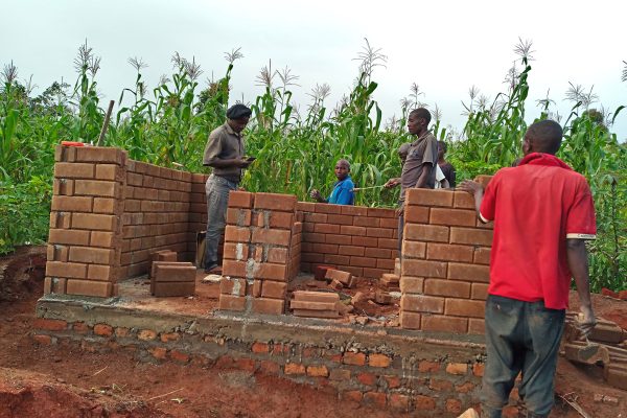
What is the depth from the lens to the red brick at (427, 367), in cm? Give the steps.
Edge pixels: (418, 365), (439, 367)
True span across the line of sight ~ 14.5 cm
Span in pixels = sqrt((439 - 418)**2 + (367 - 365)**2) = 21 px
Focal length ~ 470 px
Distance = focal length * true span / span in pixels = 470 * 14.5 / 21 = 324.5 cm
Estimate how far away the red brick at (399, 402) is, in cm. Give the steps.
Edge pixels: (389, 402), (410, 402)
True span across the line of sight ~ 13.9 cm
Span in pixels = 410 - 389 = 21 px
Distance = focal length * true span / span in pixels = 470 * 13.9 / 21 = 311.1 cm
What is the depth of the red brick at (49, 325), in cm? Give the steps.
Edge pixels: (34, 323), (67, 326)
True span across the line of sight ~ 24.8 cm
Span in pixels = sqrt((67 - 34)**2 + (326 - 323)**2) = 33 px
Distance = focal length * true span / span in pixels = 470 * 24.8 / 33 = 353.2 cm
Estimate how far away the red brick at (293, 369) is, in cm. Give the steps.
Edge pixels: (284, 368), (305, 368)
True span across the line of sight ~ 14.9 cm
Span in pixels = 305 - 284 = 21 px
Distance = focal length * true span / span in pixels = 470 * 14.9 / 21 = 333.5 cm
